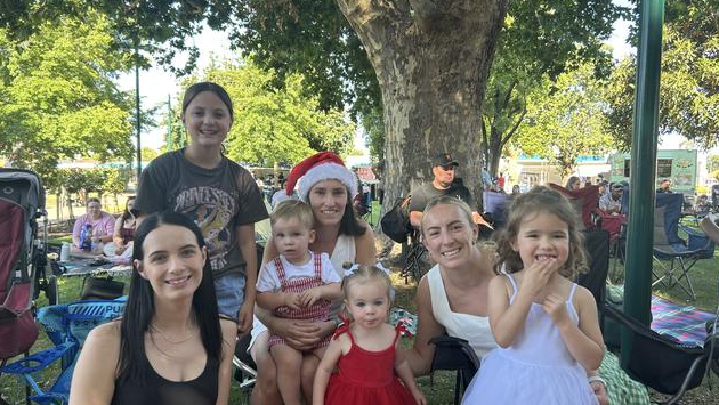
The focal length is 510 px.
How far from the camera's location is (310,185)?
2.92 m

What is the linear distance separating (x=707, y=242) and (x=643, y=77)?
5.34 m

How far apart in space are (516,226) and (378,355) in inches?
34.1

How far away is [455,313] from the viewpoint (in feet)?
8.16

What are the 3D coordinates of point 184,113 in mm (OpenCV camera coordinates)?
(-946, -481, 2750)

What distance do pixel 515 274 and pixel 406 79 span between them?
17.2 ft

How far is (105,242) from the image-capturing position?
26.2 ft

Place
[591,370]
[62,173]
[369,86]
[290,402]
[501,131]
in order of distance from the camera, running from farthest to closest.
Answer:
1. [501,131]
2. [62,173]
3. [369,86]
4. [290,402]
5. [591,370]

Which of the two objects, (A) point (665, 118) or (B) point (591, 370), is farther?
(A) point (665, 118)

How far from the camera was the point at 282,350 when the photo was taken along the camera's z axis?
2.47 m

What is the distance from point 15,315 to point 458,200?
2.69m

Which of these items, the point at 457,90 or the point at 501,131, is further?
the point at 501,131

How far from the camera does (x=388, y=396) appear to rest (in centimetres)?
231

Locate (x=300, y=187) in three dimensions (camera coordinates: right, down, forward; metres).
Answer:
(-0.34, -0.09, 2.98)

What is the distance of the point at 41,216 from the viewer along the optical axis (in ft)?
13.0

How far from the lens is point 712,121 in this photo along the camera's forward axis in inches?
734

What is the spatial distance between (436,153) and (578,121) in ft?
111

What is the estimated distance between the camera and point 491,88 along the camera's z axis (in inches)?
929

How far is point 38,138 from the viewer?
597 inches

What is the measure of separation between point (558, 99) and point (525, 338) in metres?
36.3

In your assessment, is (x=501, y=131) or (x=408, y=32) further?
(x=501, y=131)

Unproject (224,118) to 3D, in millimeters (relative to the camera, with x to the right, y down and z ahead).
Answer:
(-729, -456, 2744)

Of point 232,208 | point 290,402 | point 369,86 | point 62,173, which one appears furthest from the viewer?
point 62,173
